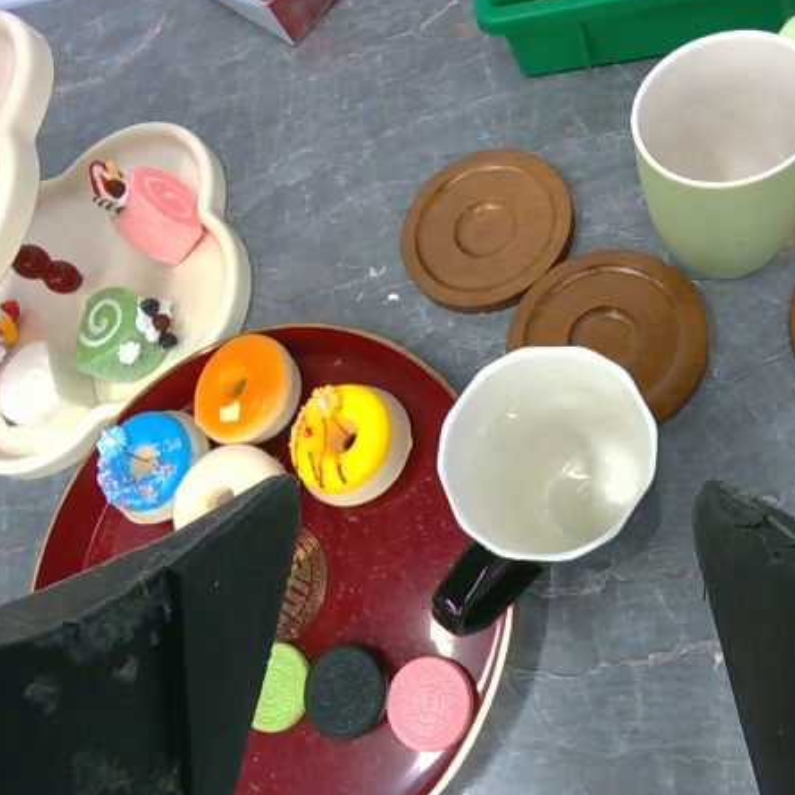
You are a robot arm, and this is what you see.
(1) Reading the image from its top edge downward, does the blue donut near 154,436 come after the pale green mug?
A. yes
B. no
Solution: A. yes
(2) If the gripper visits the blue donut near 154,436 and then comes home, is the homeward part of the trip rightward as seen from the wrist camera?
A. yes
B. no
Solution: A. yes
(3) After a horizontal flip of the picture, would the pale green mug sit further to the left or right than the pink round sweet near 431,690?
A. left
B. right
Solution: A. left
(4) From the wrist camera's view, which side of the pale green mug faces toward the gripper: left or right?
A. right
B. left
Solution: B. left
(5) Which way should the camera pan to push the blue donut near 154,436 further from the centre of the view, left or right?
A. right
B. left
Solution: A. right
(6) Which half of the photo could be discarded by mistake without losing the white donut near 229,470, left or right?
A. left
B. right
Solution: B. right
